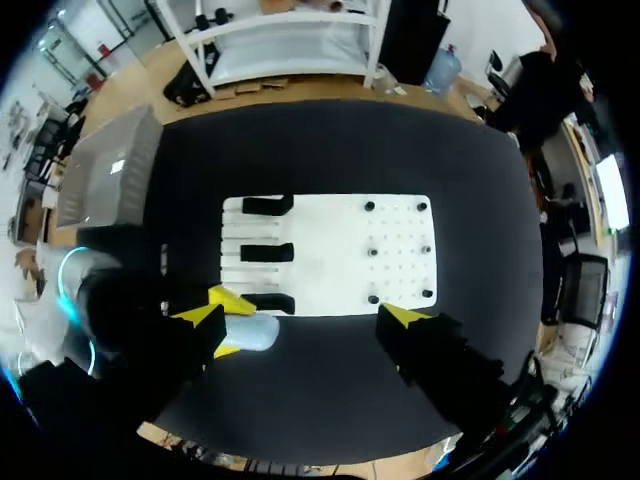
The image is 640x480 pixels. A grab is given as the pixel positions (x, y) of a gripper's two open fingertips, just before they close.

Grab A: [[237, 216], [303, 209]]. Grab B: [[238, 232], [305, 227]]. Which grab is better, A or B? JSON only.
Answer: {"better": "A", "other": "misses"}

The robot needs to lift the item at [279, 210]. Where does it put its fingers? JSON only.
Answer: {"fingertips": [[265, 221], [268, 194]]}

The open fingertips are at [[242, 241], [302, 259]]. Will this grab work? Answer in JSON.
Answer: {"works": true}

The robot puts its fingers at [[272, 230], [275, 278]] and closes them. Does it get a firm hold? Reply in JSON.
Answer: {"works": true}

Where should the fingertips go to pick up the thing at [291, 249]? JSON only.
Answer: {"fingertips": [[270, 237], [270, 270]]}

